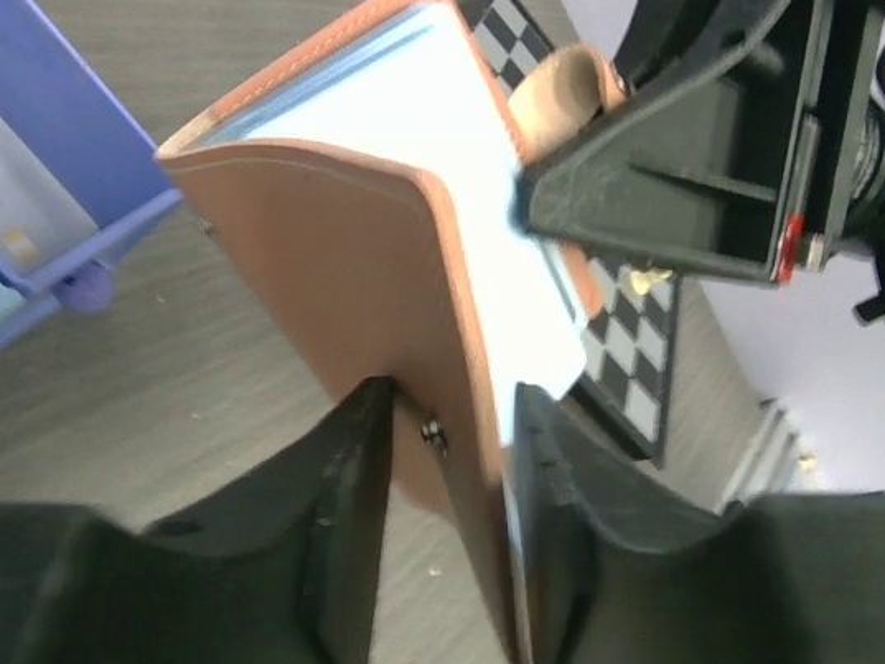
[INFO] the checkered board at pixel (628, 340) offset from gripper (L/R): 13.5 centimeters right
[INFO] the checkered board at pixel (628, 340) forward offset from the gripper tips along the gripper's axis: 25.4 centimeters
